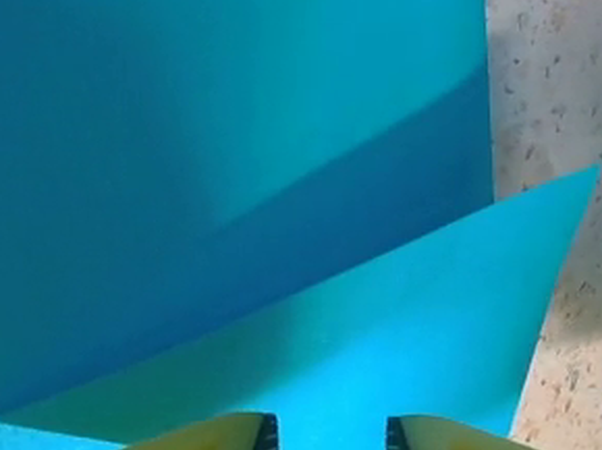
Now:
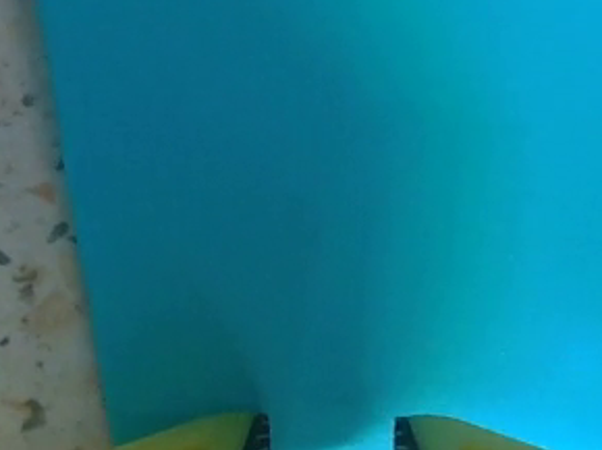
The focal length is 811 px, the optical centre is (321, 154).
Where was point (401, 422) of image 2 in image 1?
on the gripper
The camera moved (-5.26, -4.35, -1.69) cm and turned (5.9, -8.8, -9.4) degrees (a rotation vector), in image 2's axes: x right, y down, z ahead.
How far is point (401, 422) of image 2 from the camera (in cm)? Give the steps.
Match in image 1: it moves with the camera, so can't triangulate
Depth by eye ≈ 9.0 cm
